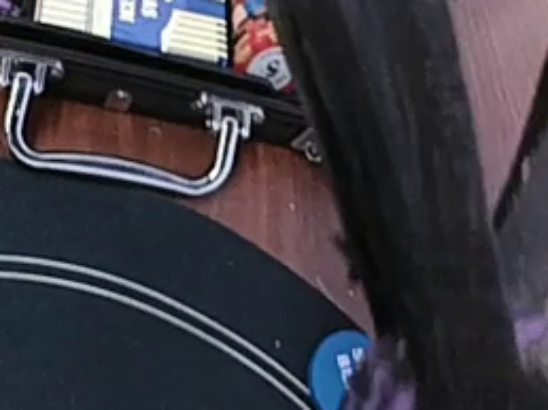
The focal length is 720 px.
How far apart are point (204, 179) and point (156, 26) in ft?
0.24

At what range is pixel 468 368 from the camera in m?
0.06

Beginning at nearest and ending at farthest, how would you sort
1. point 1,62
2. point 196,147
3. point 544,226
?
point 544,226 < point 1,62 < point 196,147

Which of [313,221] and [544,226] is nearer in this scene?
[544,226]

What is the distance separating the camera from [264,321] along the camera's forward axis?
12.33 inches

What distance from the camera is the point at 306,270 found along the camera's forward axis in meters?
0.34

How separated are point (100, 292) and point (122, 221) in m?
0.03

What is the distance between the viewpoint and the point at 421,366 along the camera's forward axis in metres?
0.06

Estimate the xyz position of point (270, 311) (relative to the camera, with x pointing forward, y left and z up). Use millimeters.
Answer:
(318, 1, -47)

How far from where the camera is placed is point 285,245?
0.34 m

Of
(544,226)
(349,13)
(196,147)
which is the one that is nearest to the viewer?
(349,13)

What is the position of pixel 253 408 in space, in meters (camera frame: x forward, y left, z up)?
(0.293, 0.008, -0.085)

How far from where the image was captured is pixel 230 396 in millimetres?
290

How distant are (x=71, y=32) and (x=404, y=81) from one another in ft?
0.86

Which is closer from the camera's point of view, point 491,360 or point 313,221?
point 491,360

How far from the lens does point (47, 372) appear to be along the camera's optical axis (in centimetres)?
25.6

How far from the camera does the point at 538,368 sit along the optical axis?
0.209ft

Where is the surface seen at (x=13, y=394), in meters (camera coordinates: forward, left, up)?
(0.246, 0.096, -0.068)

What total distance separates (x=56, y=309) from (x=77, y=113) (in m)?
0.09

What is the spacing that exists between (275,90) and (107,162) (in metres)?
0.09

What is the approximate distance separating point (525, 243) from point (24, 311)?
0.22 m

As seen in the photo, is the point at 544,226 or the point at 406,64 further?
the point at 544,226

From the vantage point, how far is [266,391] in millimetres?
299
